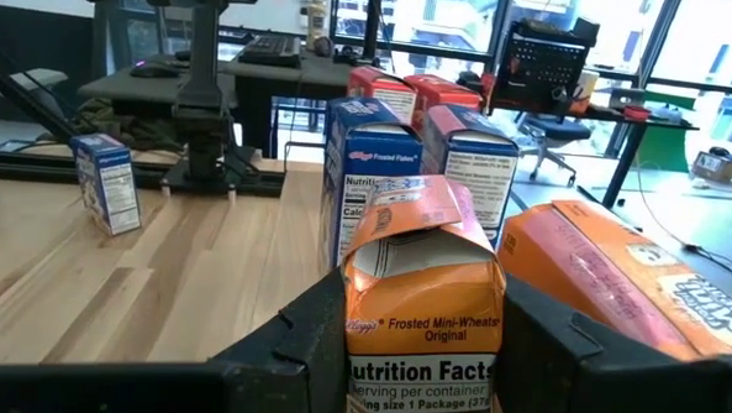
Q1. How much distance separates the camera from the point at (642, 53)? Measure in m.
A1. 3.811 m.

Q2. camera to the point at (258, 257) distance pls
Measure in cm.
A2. 55.5 cm.

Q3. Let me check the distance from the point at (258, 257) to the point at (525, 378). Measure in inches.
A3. 20.3 in.

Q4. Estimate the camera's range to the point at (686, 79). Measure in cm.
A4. 395.4 cm.

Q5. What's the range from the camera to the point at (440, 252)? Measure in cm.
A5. 8.7 cm.

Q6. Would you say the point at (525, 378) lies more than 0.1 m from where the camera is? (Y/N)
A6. N.

